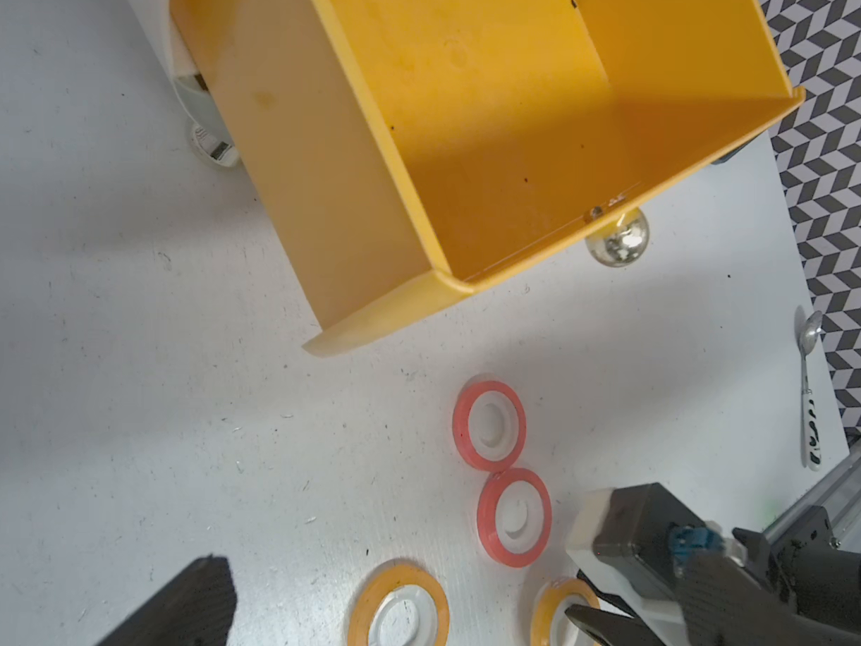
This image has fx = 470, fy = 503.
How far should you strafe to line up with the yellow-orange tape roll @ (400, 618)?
left 11 millimeters
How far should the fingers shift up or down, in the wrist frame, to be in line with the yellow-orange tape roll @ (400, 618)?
down 173 millimeters
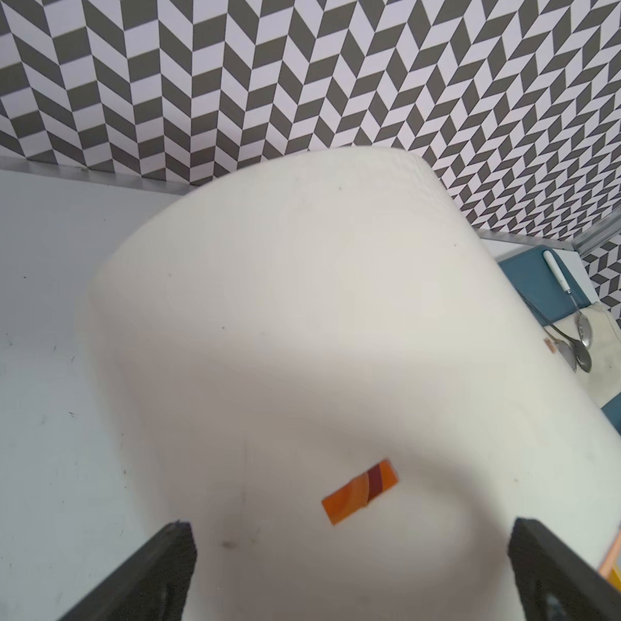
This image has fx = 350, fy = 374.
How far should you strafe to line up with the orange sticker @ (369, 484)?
right 13 millimeters
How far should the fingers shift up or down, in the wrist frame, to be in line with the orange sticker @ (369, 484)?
up 5 millimeters
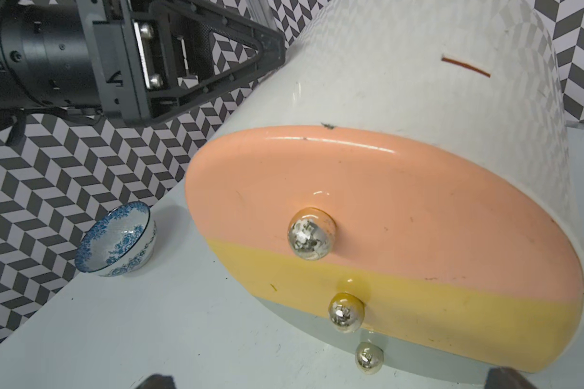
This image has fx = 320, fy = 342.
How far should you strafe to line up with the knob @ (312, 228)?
left 2 millimeters
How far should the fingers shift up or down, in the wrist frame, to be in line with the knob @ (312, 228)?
up 17 millimeters
